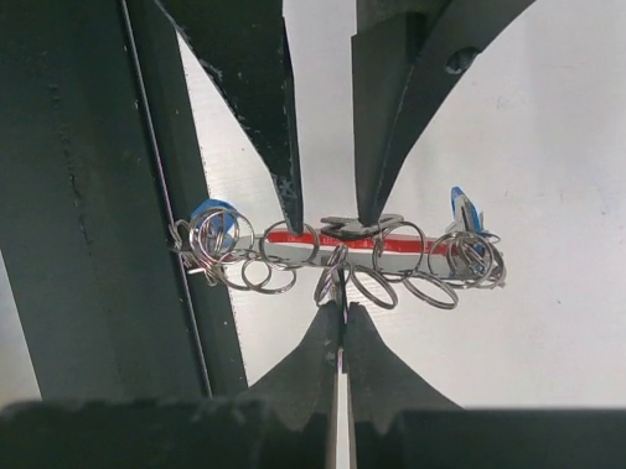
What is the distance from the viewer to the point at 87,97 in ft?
1.21

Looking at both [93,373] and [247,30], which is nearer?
[247,30]

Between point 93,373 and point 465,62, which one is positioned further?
point 93,373

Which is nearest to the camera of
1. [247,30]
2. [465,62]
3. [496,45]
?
[247,30]

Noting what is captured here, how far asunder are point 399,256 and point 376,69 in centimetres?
7.3

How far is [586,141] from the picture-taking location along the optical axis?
35.5 cm

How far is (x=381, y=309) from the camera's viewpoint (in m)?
0.38

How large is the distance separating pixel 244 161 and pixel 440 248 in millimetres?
220

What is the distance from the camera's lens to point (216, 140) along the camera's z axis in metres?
0.37

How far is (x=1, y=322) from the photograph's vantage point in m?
0.39

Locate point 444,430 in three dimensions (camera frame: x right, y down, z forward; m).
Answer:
(0.009, 0.013, 0.031)

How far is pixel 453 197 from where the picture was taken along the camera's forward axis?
13.67 inches

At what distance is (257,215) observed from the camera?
376mm

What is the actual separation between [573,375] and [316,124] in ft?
0.95

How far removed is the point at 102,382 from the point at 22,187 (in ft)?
0.54

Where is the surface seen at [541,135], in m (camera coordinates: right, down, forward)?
(0.172, -0.075, 0.357)

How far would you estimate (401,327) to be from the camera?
1.249 feet

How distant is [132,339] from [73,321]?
4.7 cm

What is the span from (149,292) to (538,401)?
329 mm

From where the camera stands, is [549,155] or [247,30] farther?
[549,155]

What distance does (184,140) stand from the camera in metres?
0.37

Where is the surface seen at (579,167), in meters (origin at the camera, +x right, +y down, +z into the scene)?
(0.204, -0.051, 0.358)

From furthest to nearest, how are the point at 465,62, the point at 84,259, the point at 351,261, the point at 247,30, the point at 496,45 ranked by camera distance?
the point at 84,259
the point at 496,45
the point at 351,261
the point at 465,62
the point at 247,30
